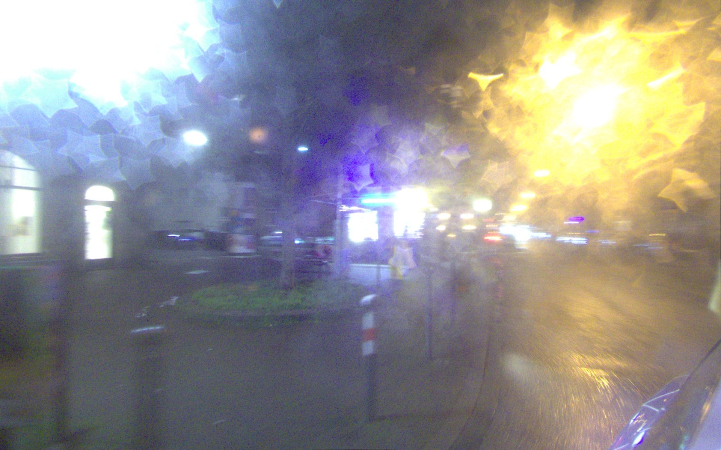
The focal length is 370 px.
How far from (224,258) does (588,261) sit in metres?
16.6

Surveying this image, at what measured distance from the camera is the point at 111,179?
12.5 m

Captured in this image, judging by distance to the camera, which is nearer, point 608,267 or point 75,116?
point 75,116

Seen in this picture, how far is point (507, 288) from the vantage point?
31.5 feet

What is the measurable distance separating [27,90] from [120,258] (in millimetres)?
12259

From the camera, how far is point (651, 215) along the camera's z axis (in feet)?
113

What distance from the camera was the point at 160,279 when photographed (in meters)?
10.2

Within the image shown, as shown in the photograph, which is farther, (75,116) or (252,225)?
(252,225)

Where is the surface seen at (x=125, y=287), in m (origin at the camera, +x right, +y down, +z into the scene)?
(-5.46, 1.53, 8.84)

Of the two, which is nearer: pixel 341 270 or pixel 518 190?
pixel 341 270

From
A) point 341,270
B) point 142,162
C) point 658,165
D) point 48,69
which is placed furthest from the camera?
point 658,165

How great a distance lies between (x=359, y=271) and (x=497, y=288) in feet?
14.4

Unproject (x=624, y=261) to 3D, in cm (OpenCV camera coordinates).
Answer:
(1254, 185, 1739)

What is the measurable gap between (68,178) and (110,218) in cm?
191

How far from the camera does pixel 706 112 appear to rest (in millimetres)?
25688

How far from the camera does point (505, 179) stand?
234 feet

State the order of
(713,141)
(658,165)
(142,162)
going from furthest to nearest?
(658,165) → (713,141) → (142,162)

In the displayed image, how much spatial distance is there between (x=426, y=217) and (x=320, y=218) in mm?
23362

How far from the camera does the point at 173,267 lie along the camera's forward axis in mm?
12973

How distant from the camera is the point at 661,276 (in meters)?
11.7

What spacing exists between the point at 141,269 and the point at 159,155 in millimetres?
4371

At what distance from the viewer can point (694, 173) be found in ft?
88.0

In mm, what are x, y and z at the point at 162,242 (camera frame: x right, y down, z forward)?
(-14295, 1516, 27616)
